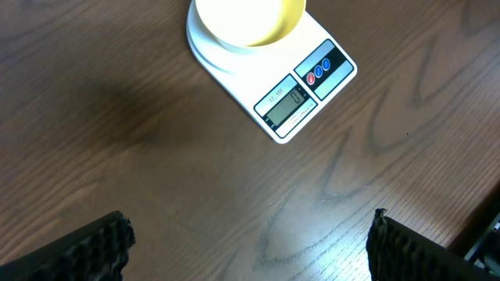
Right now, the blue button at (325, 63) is 0.294 m from the gripper tips.
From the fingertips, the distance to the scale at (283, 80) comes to 0.260 m.
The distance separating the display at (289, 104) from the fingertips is 0.250 m.
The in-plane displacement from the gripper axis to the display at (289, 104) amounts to 0.048 m right and 0.029 m down.
